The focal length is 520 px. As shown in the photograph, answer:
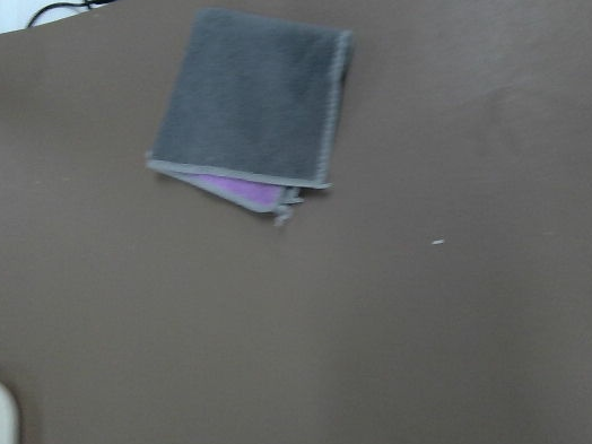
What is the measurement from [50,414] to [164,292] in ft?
0.349

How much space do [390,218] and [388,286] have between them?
0.137 feet

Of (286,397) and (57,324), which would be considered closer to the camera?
(286,397)

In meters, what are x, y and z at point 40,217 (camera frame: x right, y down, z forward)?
(-0.174, -0.003, 0.363)

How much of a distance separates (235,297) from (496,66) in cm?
21.9

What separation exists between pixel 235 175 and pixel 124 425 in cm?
17.1

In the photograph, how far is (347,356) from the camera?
0.311 meters

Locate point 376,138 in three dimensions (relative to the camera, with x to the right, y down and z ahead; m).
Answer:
(0.051, -0.053, 0.331)

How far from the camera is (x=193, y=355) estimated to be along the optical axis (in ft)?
1.076

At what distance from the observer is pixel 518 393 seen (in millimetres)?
290

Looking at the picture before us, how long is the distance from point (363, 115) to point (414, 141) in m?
0.037

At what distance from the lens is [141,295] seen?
34.1cm

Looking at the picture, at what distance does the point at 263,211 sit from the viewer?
333mm

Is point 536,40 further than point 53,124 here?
No

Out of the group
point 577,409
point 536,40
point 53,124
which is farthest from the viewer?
point 53,124

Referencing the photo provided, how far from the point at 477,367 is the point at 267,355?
125 mm

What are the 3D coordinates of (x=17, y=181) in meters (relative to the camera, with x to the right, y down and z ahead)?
(-0.193, -0.028, 0.371)

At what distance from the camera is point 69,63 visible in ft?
1.230

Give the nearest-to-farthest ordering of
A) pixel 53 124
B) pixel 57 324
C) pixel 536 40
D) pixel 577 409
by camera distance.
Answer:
1. pixel 577 409
2. pixel 536 40
3. pixel 57 324
4. pixel 53 124

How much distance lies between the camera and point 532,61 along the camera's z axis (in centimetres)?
32.0

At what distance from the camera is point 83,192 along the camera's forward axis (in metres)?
0.357

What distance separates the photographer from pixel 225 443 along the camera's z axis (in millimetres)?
315

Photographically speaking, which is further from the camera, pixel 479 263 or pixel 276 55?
pixel 276 55
